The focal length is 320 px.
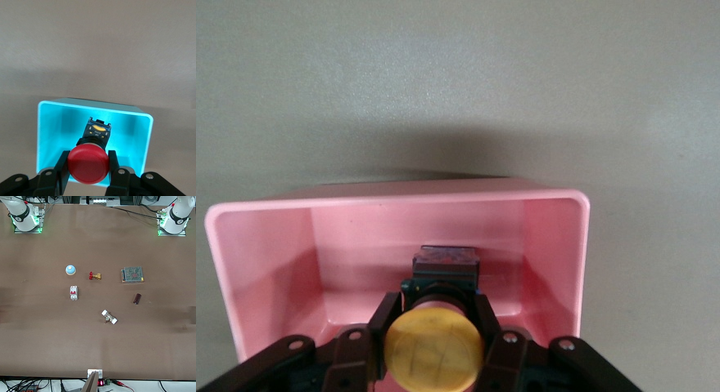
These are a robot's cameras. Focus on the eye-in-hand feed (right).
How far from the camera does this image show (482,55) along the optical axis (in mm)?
174

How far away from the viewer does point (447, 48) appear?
0.172 metres

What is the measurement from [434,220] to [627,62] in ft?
0.474

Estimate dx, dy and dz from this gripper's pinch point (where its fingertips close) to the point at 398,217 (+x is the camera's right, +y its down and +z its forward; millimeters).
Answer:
(-26, -48, 25)

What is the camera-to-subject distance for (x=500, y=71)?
176mm

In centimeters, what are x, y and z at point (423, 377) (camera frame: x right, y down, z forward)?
(-1.4, 6.8, 11.9)

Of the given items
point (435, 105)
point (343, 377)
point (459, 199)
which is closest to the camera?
point (343, 377)

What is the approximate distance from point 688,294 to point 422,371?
0.647 feet

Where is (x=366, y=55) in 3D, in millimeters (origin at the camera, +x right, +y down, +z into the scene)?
(-51, -77, 171)

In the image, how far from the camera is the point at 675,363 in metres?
0.229

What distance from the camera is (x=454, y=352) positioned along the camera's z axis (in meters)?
0.119

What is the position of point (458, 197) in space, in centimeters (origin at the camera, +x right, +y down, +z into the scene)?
(0.0, 0.0, 12.3)

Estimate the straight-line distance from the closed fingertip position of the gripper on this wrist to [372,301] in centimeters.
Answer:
5.9

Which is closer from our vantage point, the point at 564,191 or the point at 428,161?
the point at 564,191

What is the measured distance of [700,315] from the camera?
22.1cm

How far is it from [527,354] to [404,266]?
0.343 ft

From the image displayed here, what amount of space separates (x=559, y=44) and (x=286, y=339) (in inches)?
7.51

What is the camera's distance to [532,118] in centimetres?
18.3

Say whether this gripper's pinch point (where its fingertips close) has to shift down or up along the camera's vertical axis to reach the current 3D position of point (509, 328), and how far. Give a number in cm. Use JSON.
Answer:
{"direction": "down", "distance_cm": 2.1}

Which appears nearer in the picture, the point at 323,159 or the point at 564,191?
the point at 564,191

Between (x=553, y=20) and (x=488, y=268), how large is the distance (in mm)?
149

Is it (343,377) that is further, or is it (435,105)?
(435,105)

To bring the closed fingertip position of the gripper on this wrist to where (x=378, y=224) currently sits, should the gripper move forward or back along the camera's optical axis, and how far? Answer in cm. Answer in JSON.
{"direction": "forward", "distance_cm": 2.6}

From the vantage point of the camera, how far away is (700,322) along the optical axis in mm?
222

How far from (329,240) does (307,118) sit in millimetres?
72

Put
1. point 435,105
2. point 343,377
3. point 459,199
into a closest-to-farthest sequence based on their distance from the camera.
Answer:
point 343,377
point 459,199
point 435,105

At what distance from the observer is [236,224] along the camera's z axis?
0.123 m
